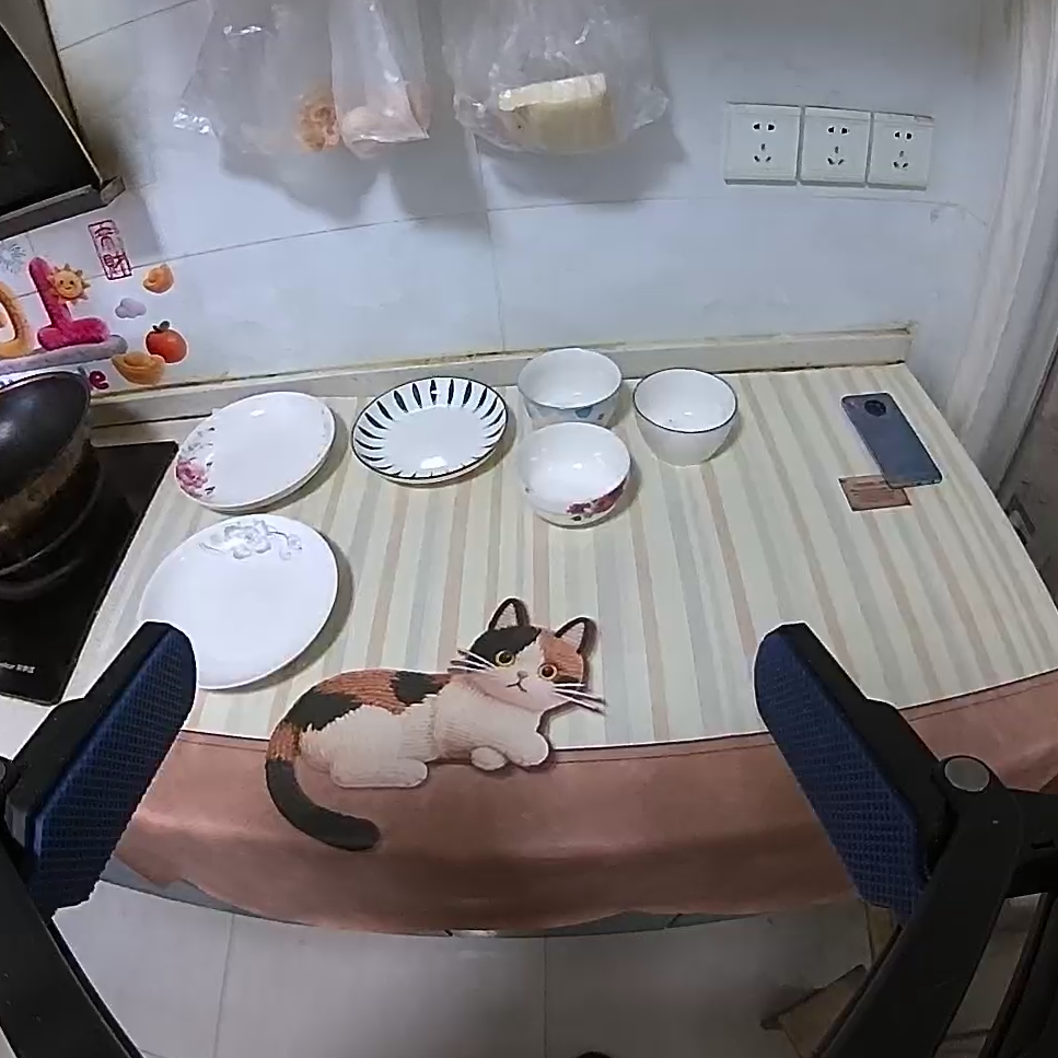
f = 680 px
**Question:** Does moving the phone to the image centre require decreasing its x-coordinate?
**Answer:** Yes

**Question:** After exchanging the two side halves of this picture, would the left half contain the phone?
**Answer:** Yes

